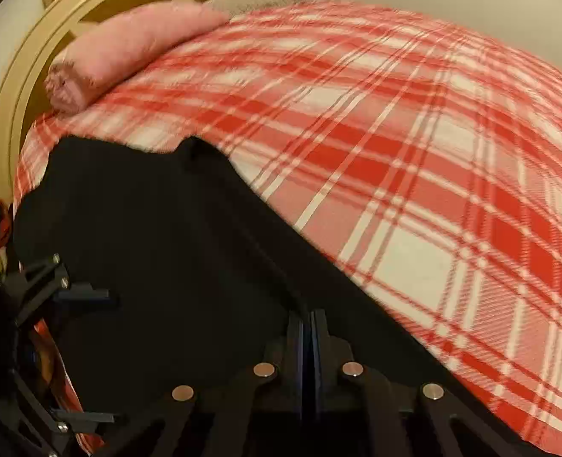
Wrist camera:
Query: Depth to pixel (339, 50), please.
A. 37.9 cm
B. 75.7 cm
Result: A
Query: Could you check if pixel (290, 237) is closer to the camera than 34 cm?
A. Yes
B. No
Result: A
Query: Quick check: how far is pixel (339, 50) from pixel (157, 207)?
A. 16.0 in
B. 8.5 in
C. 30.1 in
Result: A
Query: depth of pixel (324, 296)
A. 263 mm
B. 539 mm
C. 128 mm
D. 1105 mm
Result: C
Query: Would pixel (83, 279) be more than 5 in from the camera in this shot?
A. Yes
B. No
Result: A
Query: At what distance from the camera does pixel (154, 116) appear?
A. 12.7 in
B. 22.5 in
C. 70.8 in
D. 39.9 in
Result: A
